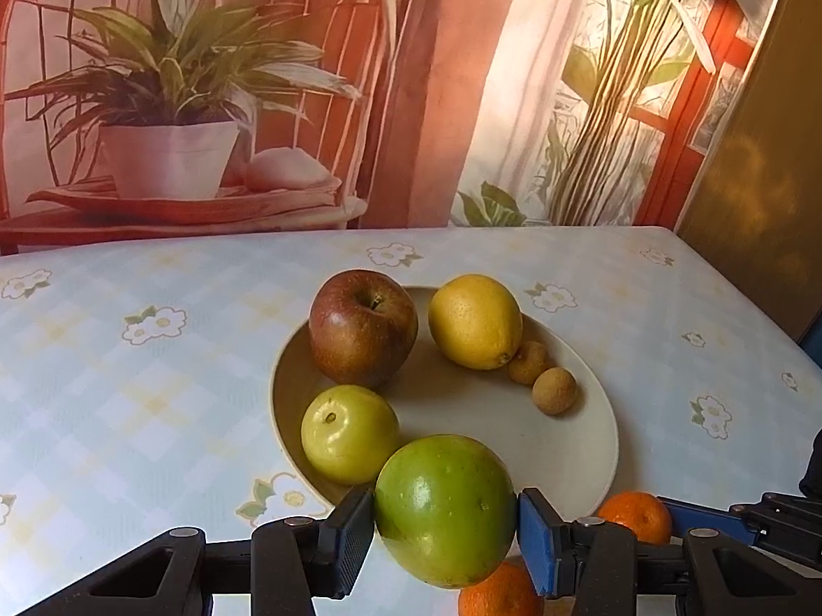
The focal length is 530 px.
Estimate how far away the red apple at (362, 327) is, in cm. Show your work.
Actual size ≈ 5.9 cm
Edges: (309, 321), (416, 334)
Apparent size = √((416 - 309)² + (334 - 321)²) = 108 px
Distance = focal length · actual size / apparent size = 530 · 5.9 / 108 = 29.0 cm
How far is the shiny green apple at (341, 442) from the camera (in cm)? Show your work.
Actual size ≈ 4.5 cm
Edges: (320, 473), (376, 394)
Apparent size = √((376 - 320)² + (473 - 394)²) = 97 px
Distance = focal length · actual size / apparent size = 530 · 4.5 / 97 = 24.6 cm
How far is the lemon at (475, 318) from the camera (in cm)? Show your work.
Actual size ≈ 5.7 cm
Edges: (475, 274), (475, 369)
Apparent size = 369 - 274 = 95 px
Distance = focal length · actual size / apparent size = 530 · 5.7 / 95 = 31.8 cm
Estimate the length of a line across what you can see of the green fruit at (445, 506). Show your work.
Actual size ≈ 4.3 cm
Edges: (445, 434), (445, 587)
Apparent size = 587 - 434 = 153 px
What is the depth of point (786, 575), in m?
0.07
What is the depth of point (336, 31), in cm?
39.8
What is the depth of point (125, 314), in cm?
30.7
